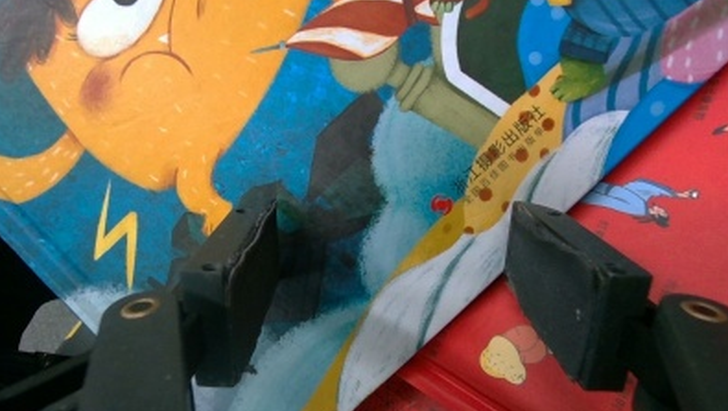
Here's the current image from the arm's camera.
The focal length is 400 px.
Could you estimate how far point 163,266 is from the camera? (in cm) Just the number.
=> 12.8
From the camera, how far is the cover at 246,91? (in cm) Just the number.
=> 12.8
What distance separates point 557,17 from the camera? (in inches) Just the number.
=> 4.6
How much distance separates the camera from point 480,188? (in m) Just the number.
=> 0.119
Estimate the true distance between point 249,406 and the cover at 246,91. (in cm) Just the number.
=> 9.4
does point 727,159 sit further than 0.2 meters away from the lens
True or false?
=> false
